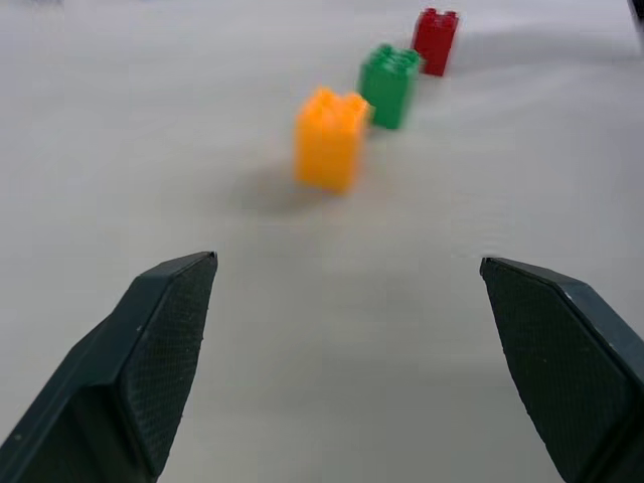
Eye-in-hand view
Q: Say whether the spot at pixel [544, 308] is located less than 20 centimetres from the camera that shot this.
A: yes
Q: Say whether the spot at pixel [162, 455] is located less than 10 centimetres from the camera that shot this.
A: yes
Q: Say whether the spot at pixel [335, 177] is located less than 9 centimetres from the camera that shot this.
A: no
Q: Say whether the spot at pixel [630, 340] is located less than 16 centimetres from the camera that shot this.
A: yes
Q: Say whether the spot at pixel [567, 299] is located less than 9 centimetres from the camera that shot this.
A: yes
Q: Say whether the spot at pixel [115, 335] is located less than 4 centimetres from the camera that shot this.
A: no
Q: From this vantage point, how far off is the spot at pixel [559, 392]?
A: ~7.0 centimetres
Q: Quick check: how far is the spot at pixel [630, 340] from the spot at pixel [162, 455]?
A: ~8.0 centimetres
